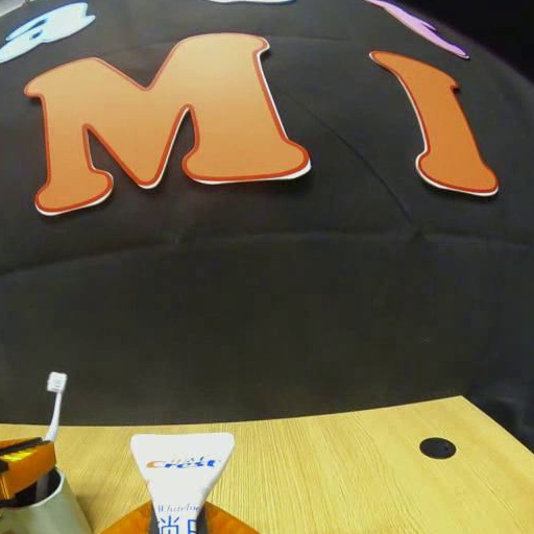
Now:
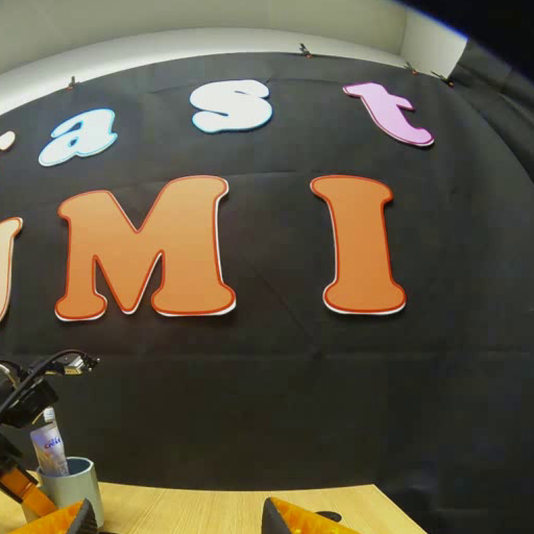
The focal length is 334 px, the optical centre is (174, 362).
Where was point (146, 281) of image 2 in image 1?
[170, 143]
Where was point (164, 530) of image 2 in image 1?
[255, 494]
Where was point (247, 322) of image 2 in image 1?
[326, 192]
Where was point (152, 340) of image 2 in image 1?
[190, 222]
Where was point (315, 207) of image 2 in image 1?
[382, 75]
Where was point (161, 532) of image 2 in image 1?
[253, 497]
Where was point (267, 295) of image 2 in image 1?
[349, 158]
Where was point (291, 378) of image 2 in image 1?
[390, 267]
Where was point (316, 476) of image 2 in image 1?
[413, 392]
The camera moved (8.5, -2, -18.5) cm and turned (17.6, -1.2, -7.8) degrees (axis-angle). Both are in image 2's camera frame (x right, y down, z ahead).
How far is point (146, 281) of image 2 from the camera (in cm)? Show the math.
Same point in image 1: (170, 143)
Lens distortion: too large to triangulate
Depth ~ 57.4 cm
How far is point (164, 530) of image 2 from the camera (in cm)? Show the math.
Same point in image 1: (255, 494)
Lens distortion: too large to triangulate
Depth ~ 43.9 cm
